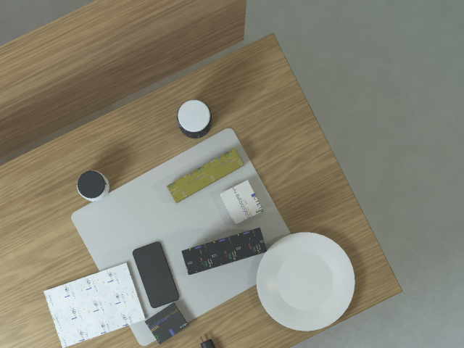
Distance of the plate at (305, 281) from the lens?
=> 10 ft
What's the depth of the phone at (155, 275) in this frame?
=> 10 ft
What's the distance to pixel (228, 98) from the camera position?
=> 10 ft
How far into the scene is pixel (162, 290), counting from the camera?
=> 10 ft
